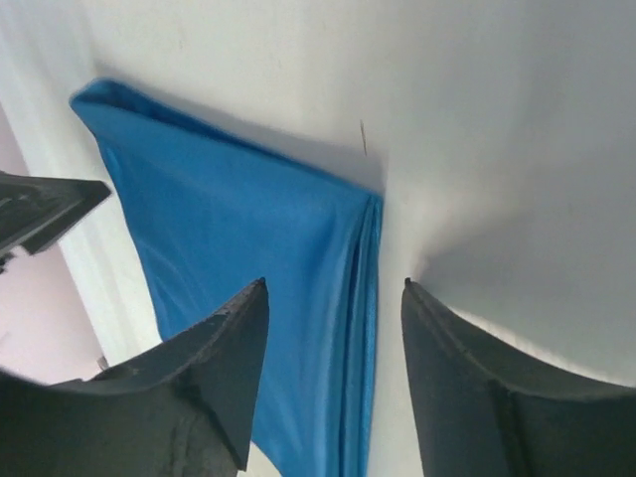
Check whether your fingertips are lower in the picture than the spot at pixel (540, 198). yes
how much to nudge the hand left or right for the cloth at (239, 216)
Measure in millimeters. 44 mm left
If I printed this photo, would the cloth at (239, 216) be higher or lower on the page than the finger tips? higher
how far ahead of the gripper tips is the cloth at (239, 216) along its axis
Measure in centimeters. 5.2 cm
